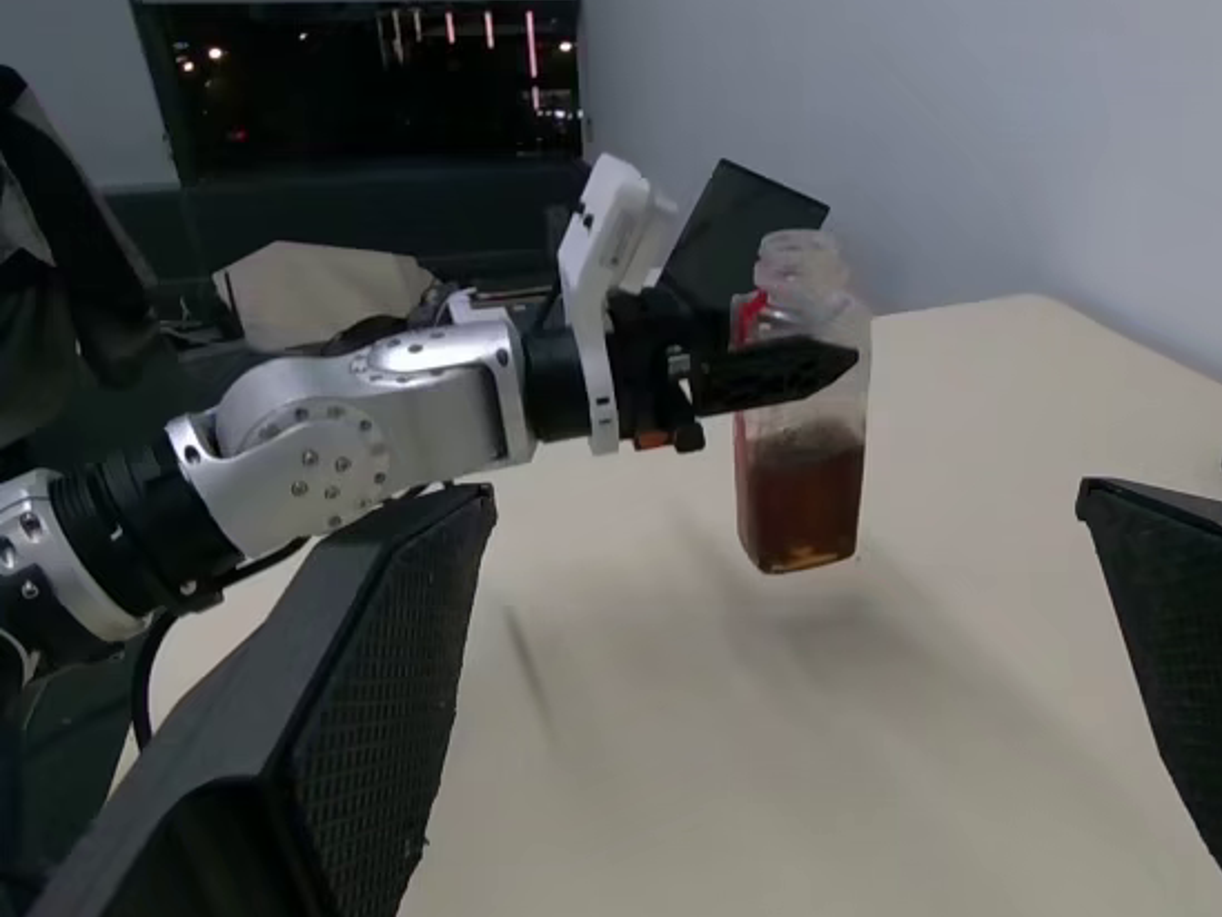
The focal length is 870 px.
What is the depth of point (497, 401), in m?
0.326
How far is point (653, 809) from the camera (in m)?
0.345
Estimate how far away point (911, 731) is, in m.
0.376
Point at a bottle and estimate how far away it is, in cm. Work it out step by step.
Position in the image: (797, 455)
Edge pixels: (801, 232), (801, 568)
Apparent span = 568 − 232 = 336 px
Real span ≈ 16.0 cm
Depth = focal length × real span / apparent span = 870 × 16.0 / 336 = 41.4 cm
